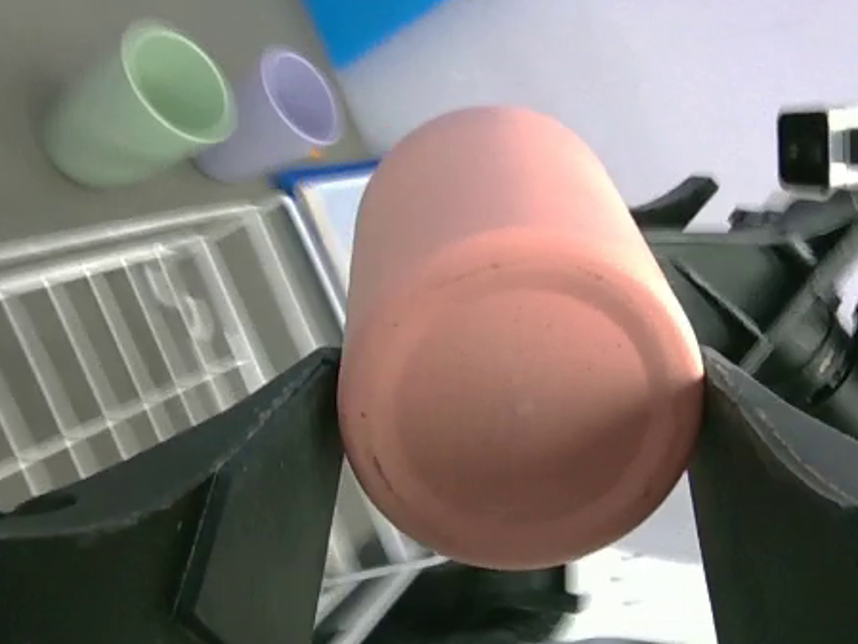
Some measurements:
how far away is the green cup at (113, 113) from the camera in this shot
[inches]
The depth is 17.7 inches.
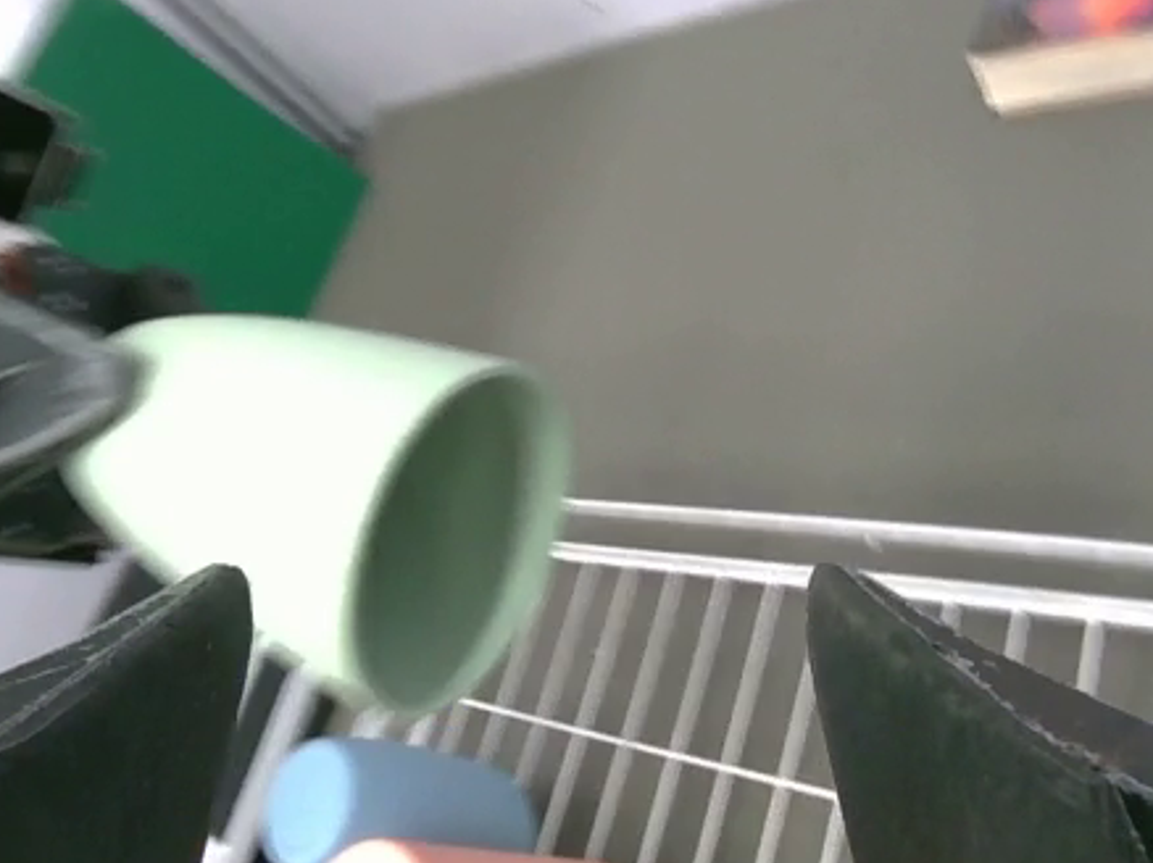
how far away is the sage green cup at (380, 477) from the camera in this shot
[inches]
The depth is 7.3 inches.
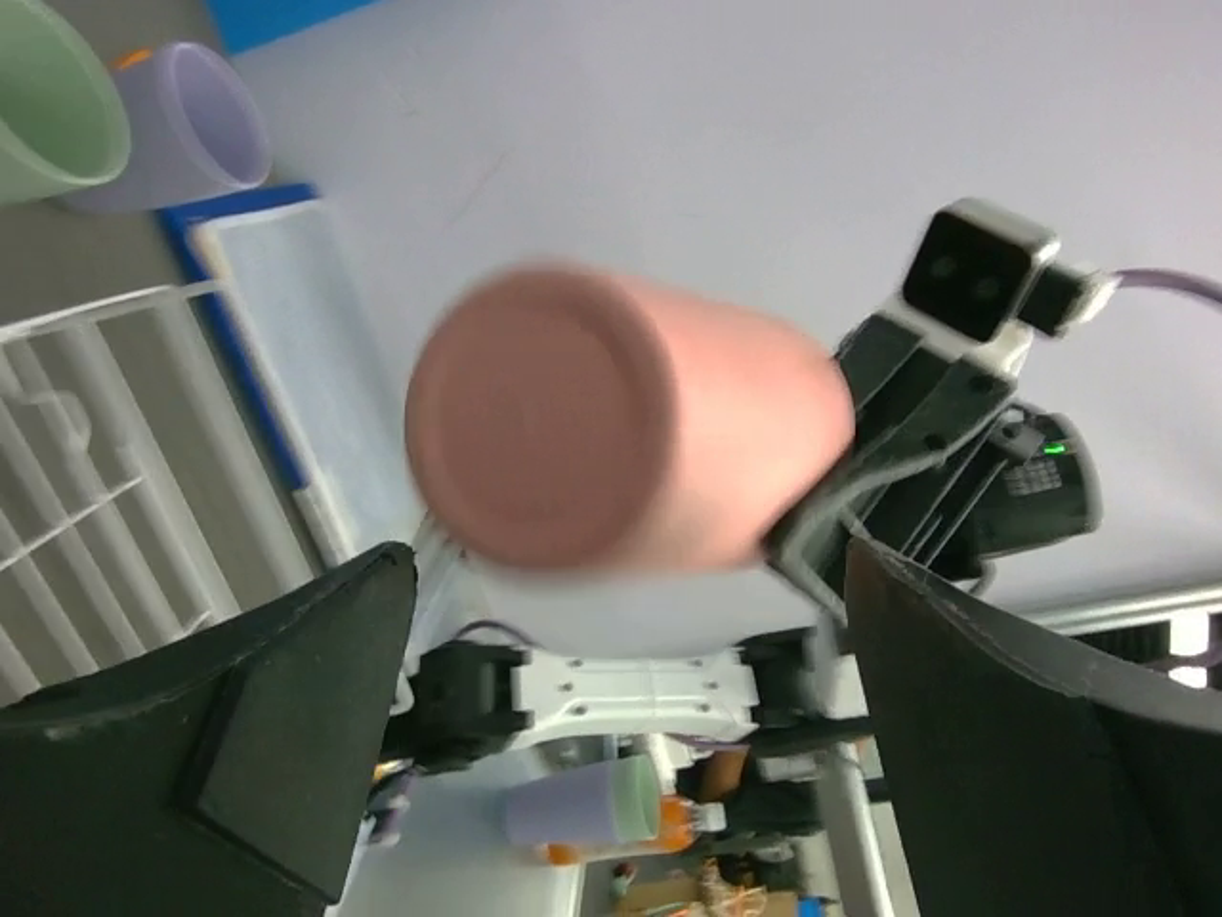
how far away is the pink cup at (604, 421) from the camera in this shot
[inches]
The depth is 5.4 inches.
